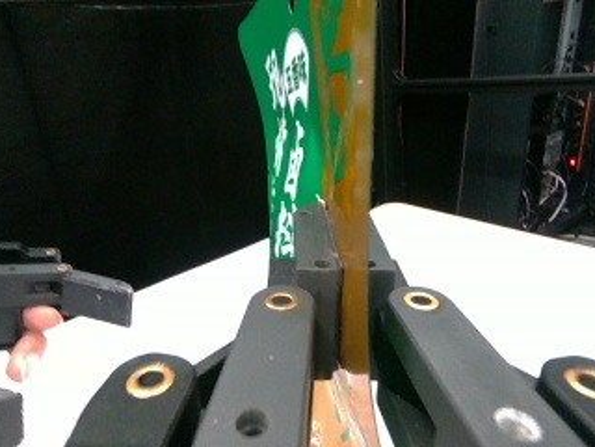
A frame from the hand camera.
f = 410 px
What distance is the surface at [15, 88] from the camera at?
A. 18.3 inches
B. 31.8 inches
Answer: B.
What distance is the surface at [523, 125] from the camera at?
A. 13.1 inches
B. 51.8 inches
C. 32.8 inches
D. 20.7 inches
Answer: B.
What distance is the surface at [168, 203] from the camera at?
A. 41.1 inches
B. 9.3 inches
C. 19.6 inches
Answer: A.
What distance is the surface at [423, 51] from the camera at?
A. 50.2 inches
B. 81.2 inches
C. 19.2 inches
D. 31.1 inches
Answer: A.
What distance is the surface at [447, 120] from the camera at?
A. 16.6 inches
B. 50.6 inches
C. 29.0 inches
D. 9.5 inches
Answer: B.
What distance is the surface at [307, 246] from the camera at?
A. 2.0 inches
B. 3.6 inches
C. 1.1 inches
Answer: B.
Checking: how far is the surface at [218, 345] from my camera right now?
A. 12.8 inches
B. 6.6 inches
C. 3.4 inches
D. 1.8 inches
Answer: A.
